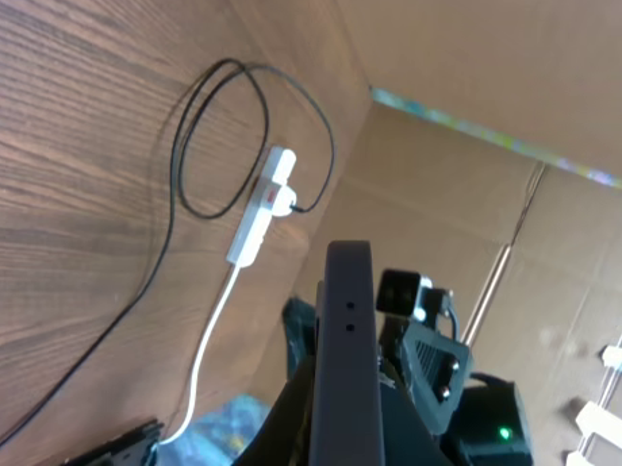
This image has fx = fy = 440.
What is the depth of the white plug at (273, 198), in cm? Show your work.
True size ≈ 20.8 cm
Edge pixels: (244, 267), (293, 153)
Apparent size = sqrt((293 - 244)^2 + (267 - 153)^2) = 124 px
Distance = focal length * true size / apparent size = 440 * 20.8 / 124 = 73.8 cm
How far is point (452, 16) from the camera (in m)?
0.625
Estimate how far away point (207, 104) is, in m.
0.521
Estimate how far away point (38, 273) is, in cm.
39.6
